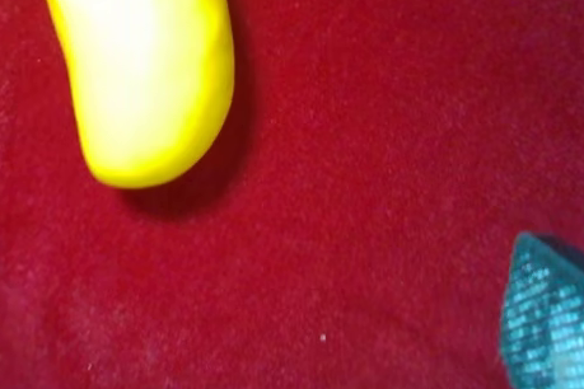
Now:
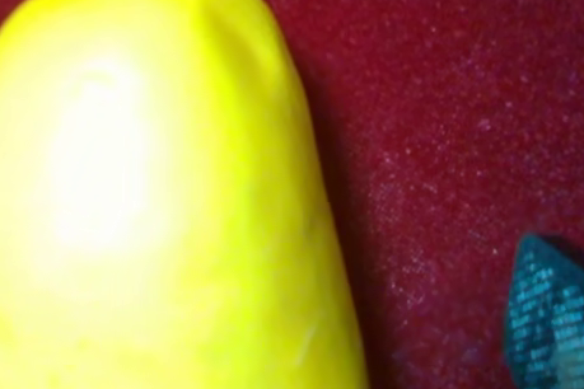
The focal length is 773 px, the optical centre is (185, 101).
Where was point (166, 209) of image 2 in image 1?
out of view
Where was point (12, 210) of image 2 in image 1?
out of view
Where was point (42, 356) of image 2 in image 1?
out of view
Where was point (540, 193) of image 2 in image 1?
out of view
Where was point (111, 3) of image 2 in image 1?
out of view
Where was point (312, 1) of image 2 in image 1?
out of view
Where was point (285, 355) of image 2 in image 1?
out of view
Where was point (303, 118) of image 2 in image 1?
out of view
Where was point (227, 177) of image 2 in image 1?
out of view
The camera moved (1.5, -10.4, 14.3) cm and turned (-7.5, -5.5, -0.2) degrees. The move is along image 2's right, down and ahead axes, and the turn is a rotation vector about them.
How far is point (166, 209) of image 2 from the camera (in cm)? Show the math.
In image 1: out of view, so can't triangulate
Estimated depth ≈ 9.5 cm
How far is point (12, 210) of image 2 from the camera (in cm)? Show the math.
In image 1: out of view, so can't triangulate
Estimated depth ≈ 9.8 cm
